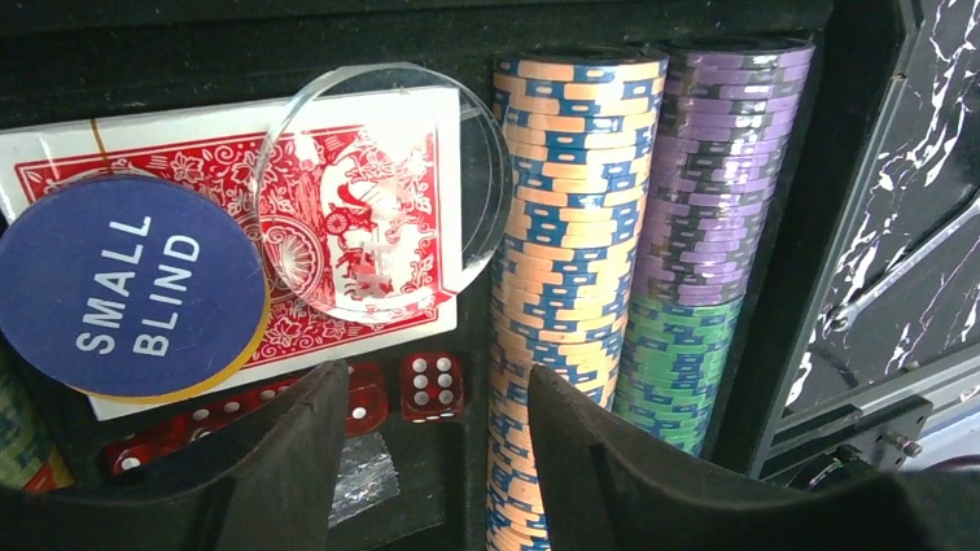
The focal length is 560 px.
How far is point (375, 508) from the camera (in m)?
0.20
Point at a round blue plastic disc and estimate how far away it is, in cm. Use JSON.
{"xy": [130, 294], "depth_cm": 10.8}
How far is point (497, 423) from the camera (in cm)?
17.2
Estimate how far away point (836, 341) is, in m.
0.29
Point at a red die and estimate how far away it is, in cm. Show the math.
Pixel: (431, 372)
Edges: (431, 352), (433, 420)
Apparent span = √((433 − 431)² + (420 − 352)²) = 68 px
Actual span ≈ 2.0 cm
Distance = focal length × actual span / apparent span = 560 × 2.0 / 68 = 16.5 cm
